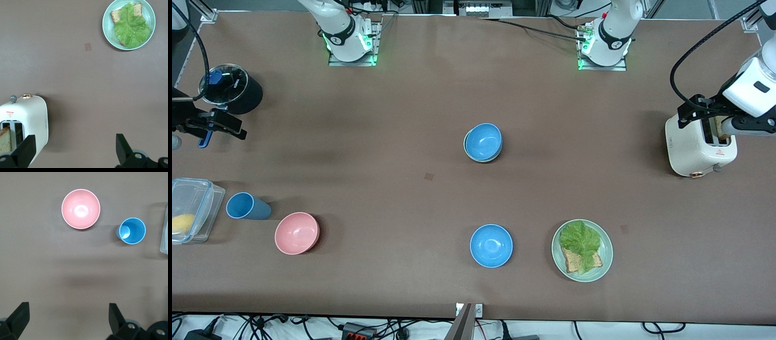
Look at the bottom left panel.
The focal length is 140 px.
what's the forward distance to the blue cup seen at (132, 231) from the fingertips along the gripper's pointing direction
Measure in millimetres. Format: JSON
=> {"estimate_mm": 357}
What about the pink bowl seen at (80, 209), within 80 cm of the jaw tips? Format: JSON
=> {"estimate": true}
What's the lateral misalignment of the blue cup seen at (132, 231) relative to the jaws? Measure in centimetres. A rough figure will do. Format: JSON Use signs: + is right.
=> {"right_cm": 21}
